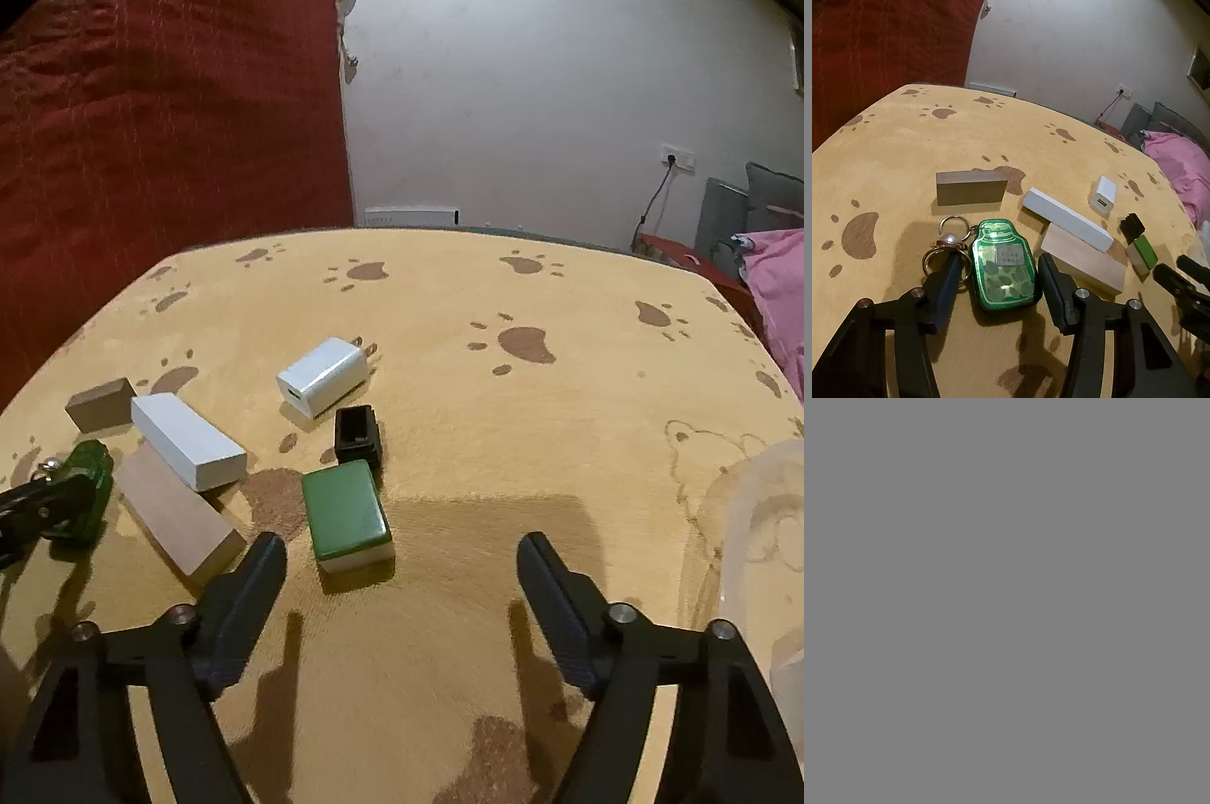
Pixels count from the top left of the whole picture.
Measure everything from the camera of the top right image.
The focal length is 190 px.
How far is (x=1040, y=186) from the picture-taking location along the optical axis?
0.685 feet

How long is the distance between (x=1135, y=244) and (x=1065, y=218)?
9.5 cm

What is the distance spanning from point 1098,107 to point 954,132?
1.697m

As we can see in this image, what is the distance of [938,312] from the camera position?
6.4 centimetres

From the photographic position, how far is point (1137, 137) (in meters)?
1.378

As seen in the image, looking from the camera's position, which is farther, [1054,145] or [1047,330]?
[1054,145]

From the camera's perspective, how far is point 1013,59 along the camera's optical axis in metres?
1.227

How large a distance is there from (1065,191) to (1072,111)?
1599mm

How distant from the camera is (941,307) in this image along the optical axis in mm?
70

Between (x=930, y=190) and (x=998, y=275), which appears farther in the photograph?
(x=930, y=190)

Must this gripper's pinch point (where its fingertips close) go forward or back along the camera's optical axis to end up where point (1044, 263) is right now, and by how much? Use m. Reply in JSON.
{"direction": "back", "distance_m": 0.022}

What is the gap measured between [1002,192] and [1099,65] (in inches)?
67.65

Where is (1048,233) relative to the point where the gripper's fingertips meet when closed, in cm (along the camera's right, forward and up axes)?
(3.9, 2.0, 1.3)

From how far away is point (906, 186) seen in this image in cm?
15.7

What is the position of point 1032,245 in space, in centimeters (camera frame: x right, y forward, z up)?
(1.8, 15.4, -3.9)

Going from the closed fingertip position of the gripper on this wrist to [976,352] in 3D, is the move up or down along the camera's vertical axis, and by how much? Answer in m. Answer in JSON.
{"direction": "down", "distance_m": 0.054}

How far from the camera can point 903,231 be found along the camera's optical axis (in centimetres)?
12.8

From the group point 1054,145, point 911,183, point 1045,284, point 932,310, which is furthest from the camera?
point 1054,145

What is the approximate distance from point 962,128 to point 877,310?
0.246m

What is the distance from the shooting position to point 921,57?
0.426 m

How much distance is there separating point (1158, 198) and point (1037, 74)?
143.9cm

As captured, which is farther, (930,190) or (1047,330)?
(930,190)

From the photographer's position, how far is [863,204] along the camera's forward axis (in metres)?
0.130

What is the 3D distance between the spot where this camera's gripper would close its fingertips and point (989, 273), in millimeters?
21

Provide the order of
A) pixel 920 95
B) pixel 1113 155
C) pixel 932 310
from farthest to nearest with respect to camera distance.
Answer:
pixel 1113 155 → pixel 920 95 → pixel 932 310

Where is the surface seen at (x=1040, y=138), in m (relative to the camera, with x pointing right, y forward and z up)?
(0.047, 0.290, 0.097)

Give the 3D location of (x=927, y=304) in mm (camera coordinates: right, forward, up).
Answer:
(-36, 67, -46)
